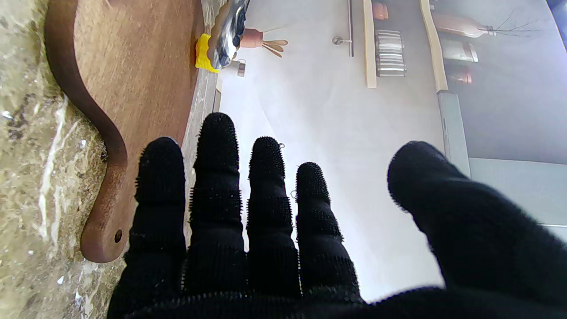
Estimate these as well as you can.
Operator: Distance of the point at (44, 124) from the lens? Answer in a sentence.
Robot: The z-distance from the camera to the point at (44, 124) is 12.7 cm.
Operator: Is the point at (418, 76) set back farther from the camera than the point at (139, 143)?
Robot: Yes.
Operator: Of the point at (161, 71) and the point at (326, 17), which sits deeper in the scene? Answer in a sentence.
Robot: Comparing the point at (161, 71) with the point at (326, 17), the object at greater depth is the point at (326, 17).
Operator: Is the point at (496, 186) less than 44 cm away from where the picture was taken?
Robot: No.
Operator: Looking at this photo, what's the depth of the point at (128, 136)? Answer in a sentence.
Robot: The distance from the camera to the point at (128, 136) is 18.9 cm.
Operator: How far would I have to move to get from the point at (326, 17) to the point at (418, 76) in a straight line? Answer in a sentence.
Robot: Going straight from the point at (326, 17) to the point at (418, 76) covers 32.8 cm.
